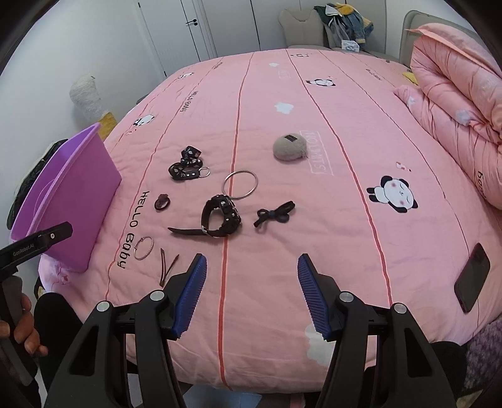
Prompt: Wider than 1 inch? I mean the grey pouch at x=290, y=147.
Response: Yes

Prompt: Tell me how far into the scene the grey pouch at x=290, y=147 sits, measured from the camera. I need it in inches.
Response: Roughly 14.4 inches

